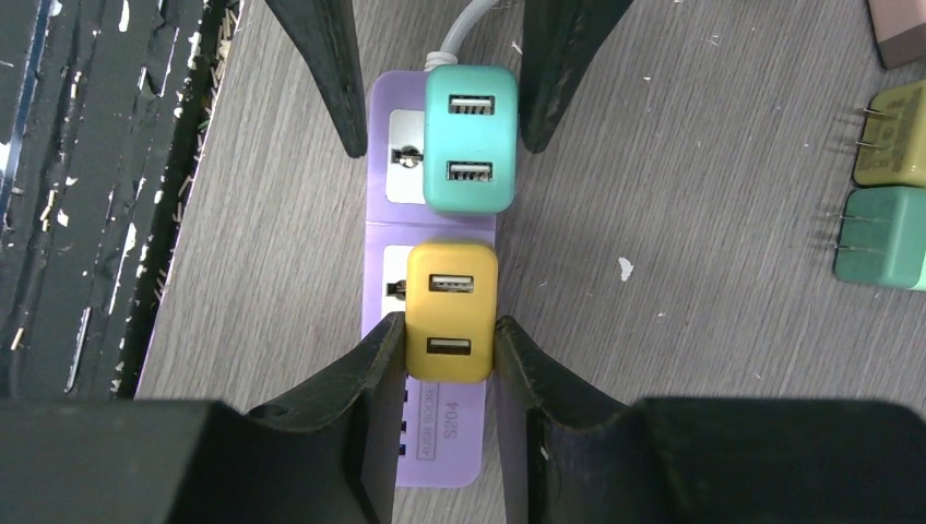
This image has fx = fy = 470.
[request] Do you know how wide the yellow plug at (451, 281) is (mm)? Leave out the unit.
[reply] 25
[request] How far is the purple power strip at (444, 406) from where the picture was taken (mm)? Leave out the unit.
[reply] 178
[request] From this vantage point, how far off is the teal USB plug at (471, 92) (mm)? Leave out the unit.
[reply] 124
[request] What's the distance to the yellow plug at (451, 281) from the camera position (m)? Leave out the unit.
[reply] 0.131
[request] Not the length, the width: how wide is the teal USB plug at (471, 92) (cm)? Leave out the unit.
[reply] 2.4
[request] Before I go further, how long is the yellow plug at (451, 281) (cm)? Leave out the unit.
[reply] 3.9
